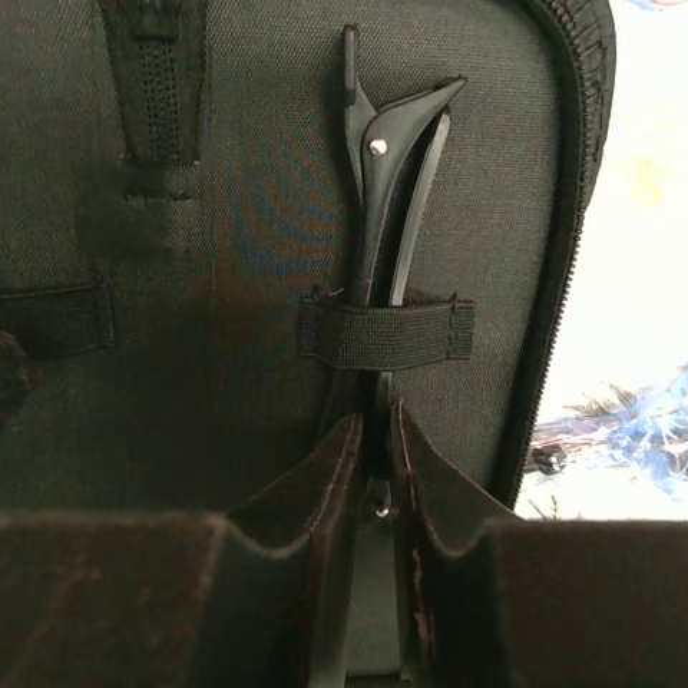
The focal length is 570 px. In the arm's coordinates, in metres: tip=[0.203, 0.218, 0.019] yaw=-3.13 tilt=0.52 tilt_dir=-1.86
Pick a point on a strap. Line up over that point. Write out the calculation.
Strap: pixel (351, 337)
Where the gripper would land: (373, 422)
Gap right in the picture ≈ -0.007 m
Gap up in the picture ≈ 0.028 m
Picture right, in the arm's axes = (cos(yaw), sin(yaw)) = (cos(-3.13), sin(-3.13)) = (-1.000, -0.012)
Picture up, in the arm's axes = (-sin(yaw), cos(yaw)) = (0.012, -1.000)
Move = gap right * picture right + gap up * picture up = -0.007 * (-1.000, -0.012) + 0.028 * (0.012, -1.000) = (0.007, -0.028) m
Goal = tip + move = (0.203, 0.218) + (0.007, -0.028) = (0.210, 0.190) m
Length of the move = sqrt(0.007^2 + (-0.028)^2) = 0.029 m
Lined up to begin with (within 0.02 m)? 0.029 >= 0.02, so no
